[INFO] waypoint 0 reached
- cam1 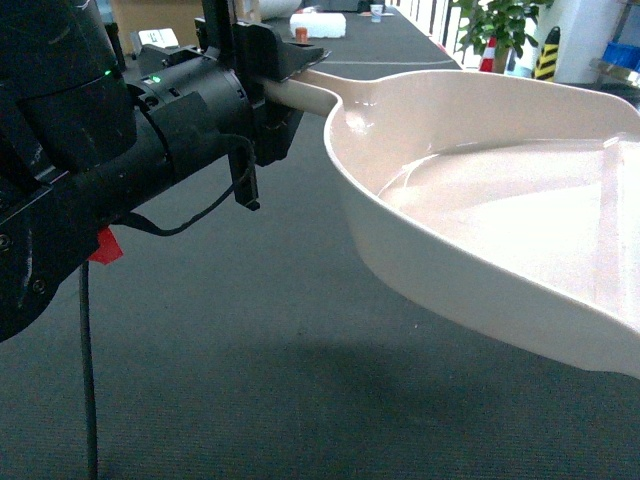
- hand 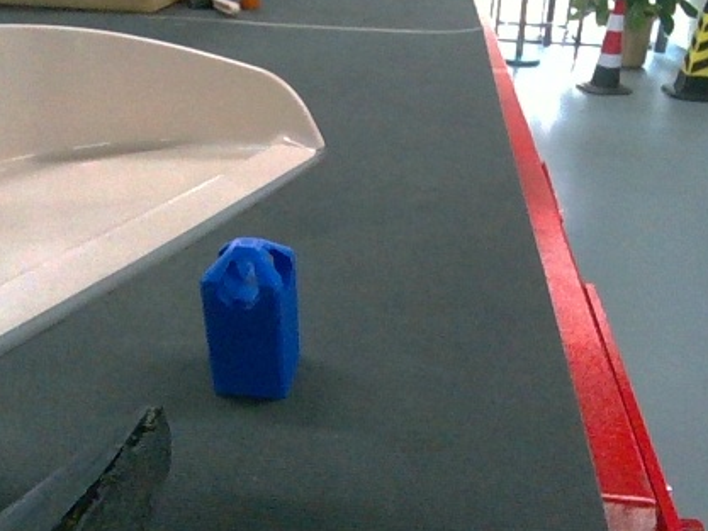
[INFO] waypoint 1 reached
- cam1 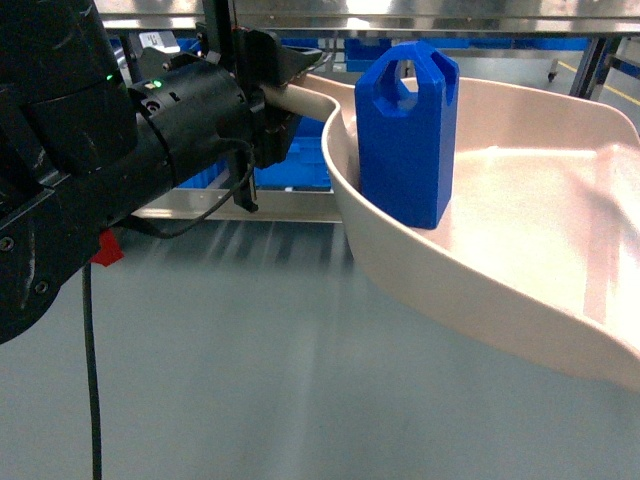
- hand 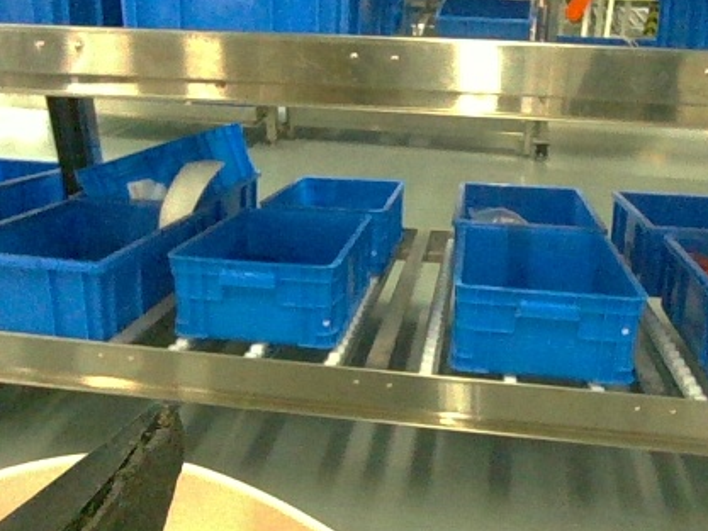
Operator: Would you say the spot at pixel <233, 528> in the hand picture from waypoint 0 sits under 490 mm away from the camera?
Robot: Yep.
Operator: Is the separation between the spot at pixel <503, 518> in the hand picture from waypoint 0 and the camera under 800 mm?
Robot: Yep.
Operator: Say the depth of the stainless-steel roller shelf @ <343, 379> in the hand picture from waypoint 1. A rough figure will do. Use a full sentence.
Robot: The stainless-steel roller shelf @ <343, 379> in the hand picture from waypoint 1 has a depth from the camera of 1204 mm.
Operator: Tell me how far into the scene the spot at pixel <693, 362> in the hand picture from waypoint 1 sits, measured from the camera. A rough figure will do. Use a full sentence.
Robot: Looking through the camera, the spot at pixel <693, 362> in the hand picture from waypoint 1 is about 1229 mm away.
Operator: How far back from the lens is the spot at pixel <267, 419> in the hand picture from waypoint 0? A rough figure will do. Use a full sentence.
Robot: The spot at pixel <267, 419> in the hand picture from waypoint 0 sits 406 mm from the camera.
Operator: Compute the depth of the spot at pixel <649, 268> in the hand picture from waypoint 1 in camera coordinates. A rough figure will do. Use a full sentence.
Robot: The camera depth at the spot at pixel <649, 268> in the hand picture from waypoint 1 is 1513 mm.
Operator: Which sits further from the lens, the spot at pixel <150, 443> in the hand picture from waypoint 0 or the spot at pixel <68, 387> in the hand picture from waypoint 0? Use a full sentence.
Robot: When the spot at pixel <68, 387> in the hand picture from waypoint 0 and the spot at pixel <150, 443> in the hand picture from waypoint 0 are compared by camera distance, the farther is the spot at pixel <68, 387> in the hand picture from waypoint 0.
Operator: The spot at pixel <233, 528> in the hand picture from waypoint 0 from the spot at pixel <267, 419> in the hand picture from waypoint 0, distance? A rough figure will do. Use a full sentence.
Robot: From the spot at pixel <233, 528> in the hand picture from waypoint 0 to the spot at pixel <267, 419> in the hand picture from waypoint 0 it is 76 mm.
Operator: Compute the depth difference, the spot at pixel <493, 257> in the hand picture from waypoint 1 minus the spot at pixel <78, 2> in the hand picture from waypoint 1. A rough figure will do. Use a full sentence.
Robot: Along the optical axis, the spot at pixel <493, 257> in the hand picture from waypoint 1 is offset behind the spot at pixel <78, 2> in the hand picture from waypoint 1 by 426 mm.
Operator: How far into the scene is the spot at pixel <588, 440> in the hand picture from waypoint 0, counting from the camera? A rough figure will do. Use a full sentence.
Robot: The range from the camera to the spot at pixel <588, 440> in the hand picture from waypoint 0 is 390 mm.
